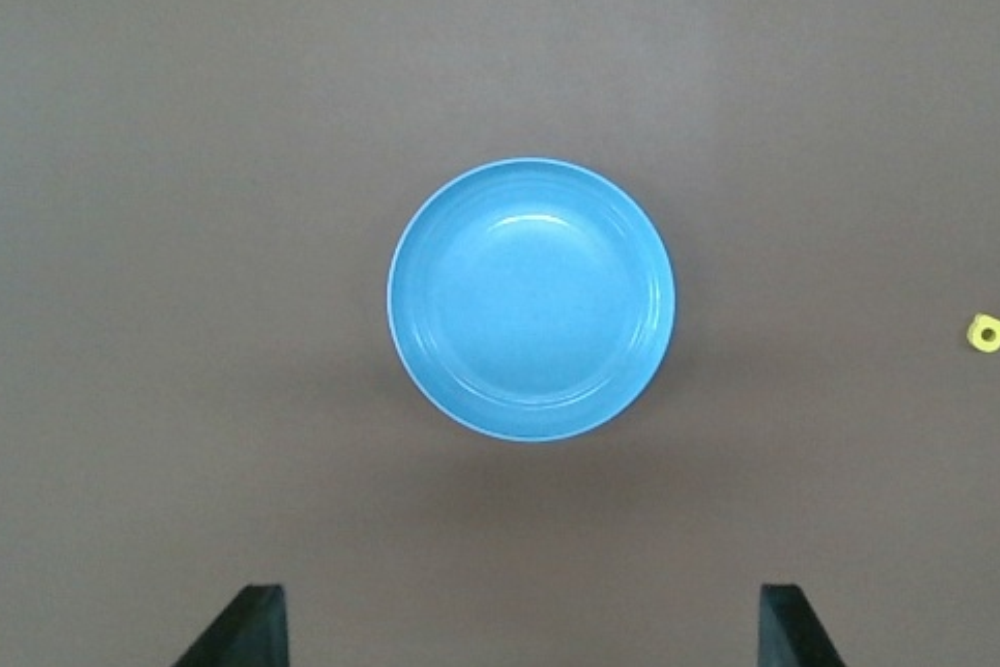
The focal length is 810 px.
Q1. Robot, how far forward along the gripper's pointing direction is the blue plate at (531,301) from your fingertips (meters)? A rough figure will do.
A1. 0.41 metres.

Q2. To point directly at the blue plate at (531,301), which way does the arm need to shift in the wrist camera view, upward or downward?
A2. Up.

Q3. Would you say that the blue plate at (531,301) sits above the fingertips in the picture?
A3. Yes.

